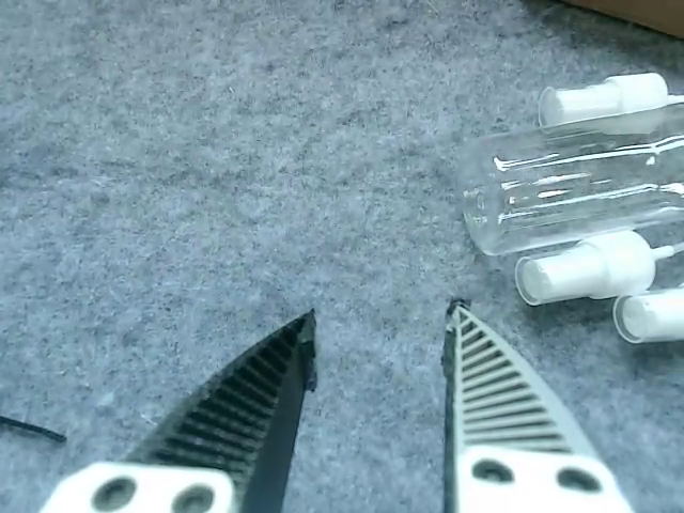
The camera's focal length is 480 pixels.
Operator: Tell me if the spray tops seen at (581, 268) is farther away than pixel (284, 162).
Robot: no
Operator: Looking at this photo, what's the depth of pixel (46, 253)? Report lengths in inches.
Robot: 7.4 inches, roughly.
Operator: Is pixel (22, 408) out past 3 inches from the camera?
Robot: yes
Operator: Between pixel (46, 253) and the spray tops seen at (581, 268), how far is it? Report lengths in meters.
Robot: Estimated: 0.197 meters.
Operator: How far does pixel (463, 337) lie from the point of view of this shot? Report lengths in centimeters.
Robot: Roughly 11.8 centimeters from the viewpoint.
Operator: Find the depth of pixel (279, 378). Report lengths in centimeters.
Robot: Estimated at 10.4 centimeters.
